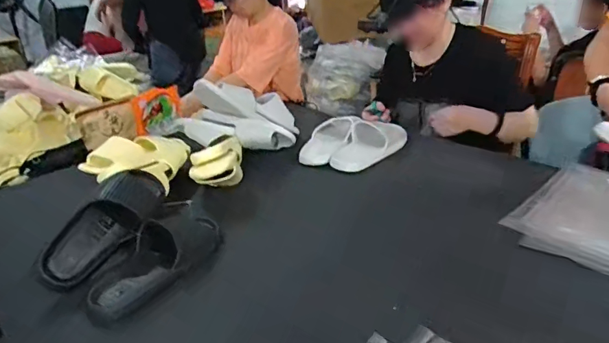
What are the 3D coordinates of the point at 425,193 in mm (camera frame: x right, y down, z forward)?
(253, 46, 983)

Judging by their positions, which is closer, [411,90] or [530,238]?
[530,238]

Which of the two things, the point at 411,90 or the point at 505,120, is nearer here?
the point at 505,120

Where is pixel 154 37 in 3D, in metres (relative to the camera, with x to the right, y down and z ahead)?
(-0.812, -0.723, 2.477)

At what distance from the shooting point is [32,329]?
72.9cm

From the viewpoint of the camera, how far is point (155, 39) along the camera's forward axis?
8.138ft

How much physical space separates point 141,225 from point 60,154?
628mm

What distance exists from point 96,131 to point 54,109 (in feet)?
1.559

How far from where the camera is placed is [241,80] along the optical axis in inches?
67.20

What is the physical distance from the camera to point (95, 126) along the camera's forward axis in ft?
4.028

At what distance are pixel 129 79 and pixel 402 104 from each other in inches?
48.58

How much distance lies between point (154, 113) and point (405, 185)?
786 mm

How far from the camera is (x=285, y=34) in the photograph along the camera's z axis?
1812 millimetres

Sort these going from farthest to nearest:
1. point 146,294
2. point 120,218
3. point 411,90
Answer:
point 411,90, point 120,218, point 146,294

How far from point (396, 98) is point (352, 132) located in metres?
0.392

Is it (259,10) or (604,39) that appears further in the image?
(259,10)

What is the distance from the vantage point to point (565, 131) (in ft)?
4.993

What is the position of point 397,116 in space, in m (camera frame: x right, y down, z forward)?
(0.296, -0.176, 1.496)

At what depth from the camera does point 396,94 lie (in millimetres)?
1493

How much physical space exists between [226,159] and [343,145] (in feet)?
0.967

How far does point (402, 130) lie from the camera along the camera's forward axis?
1.215 m

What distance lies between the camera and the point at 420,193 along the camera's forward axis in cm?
98.5

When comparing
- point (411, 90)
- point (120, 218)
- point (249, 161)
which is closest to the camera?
point (120, 218)
